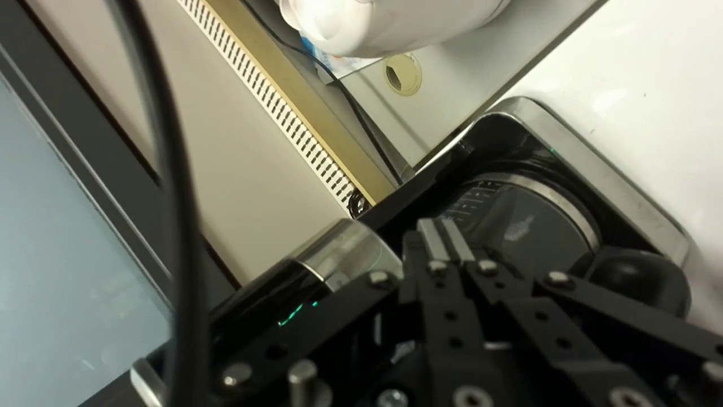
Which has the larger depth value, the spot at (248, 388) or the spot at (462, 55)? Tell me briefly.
The spot at (462, 55) is further away.
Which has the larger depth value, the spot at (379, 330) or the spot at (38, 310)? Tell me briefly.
The spot at (38, 310) is further away.
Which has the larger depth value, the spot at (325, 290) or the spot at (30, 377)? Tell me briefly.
The spot at (30, 377) is further away.
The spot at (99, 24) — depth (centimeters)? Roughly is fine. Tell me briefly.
About 63 cm from the camera.
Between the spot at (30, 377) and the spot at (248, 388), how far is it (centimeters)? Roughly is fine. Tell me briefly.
Around 65 cm, point to point.
